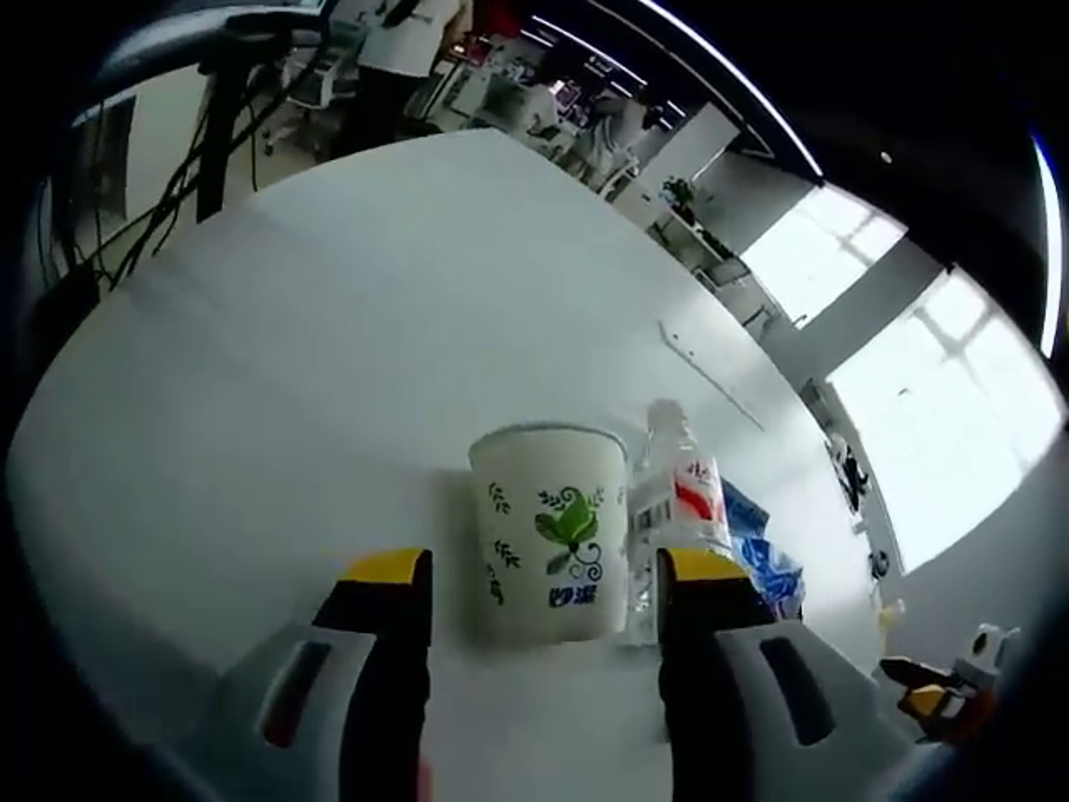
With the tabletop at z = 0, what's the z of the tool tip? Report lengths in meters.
0.044 meters.
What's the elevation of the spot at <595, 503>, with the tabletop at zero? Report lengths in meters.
0.065 meters.
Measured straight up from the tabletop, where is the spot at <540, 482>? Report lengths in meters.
0.060 meters.
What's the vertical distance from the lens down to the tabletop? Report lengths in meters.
0.151 meters.
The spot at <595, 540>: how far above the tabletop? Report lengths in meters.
0.062 meters.
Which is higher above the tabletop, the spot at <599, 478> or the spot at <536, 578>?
The spot at <599, 478>.
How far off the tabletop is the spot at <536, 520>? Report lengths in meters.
0.055 meters.
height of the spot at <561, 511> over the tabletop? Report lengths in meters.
0.061 meters.
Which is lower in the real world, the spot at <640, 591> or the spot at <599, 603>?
The spot at <640, 591>.
